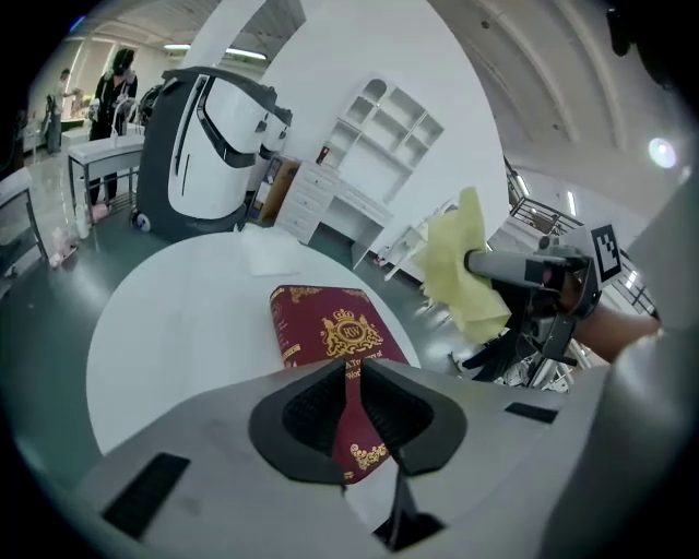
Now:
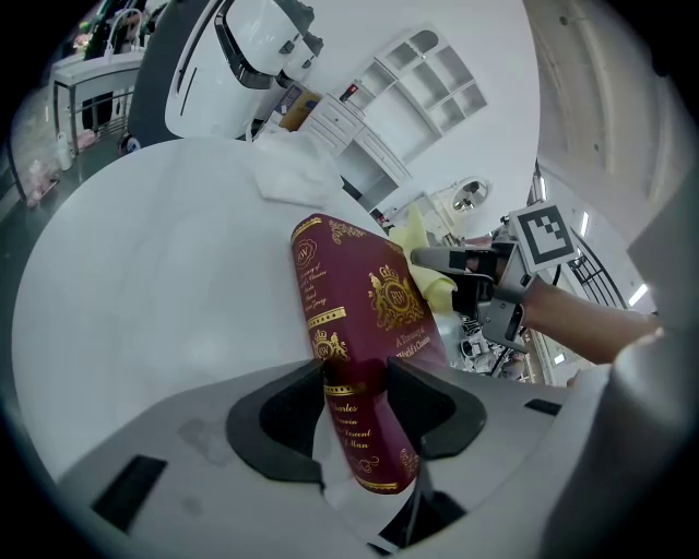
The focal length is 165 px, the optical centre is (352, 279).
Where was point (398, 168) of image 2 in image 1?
[379, 212]
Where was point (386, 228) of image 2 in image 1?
[384, 266]
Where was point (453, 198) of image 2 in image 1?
hidden
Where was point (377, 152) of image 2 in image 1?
[357, 202]
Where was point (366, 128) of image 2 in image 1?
[343, 183]
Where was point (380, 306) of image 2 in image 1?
[331, 340]
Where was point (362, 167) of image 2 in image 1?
[349, 217]
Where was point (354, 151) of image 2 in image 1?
[338, 205]
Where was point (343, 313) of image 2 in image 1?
[298, 348]
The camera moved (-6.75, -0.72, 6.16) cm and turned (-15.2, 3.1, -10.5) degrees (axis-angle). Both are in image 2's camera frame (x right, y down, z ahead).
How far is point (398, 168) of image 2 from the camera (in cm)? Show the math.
In image 1: (379, 212)
Lens distortion: too large to triangulate
Depth by eye ≈ 127.4 cm
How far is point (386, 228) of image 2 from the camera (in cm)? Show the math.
In image 1: (384, 266)
Lens distortion: small
Without the rotation = (384, 266) rotated by (15.2, -3.1, 10.5) degrees = (382, 226)
Disparity in x = 382 − 386 = -4 px, too small to triangulate
Depth by eye ≈ 231.3 cm
